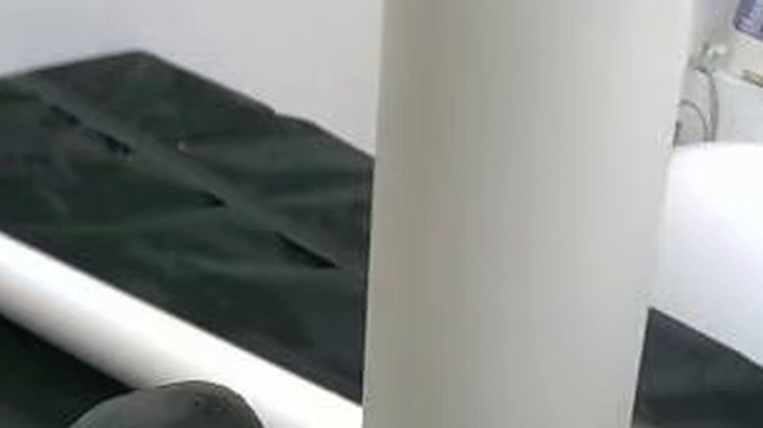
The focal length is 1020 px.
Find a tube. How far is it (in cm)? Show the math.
Location: (88, 319)
Opposite edges: (86, 361), (120, 291)
Size in pixels = √((120 − 86)² + (361 − 291)²) = 78 px
Actual size ≈ 3.1 cm
Distance = focal length × actual size ÷ size in pixels = 1020 × 3.1 ÷ 78 = 40.5 cm
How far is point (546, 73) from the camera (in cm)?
10.6
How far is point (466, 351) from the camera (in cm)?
11.7
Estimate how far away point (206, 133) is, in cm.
61.8
